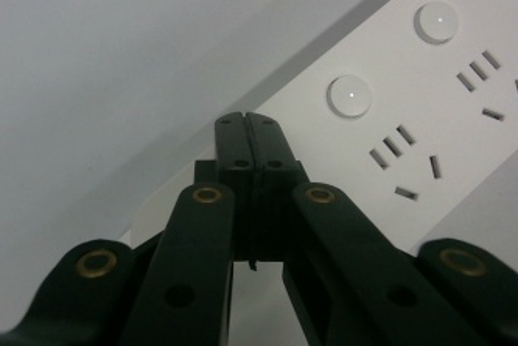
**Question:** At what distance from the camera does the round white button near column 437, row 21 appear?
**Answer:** 12.0 centimetres

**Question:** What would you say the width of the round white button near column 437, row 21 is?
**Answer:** 1.4 centimetres

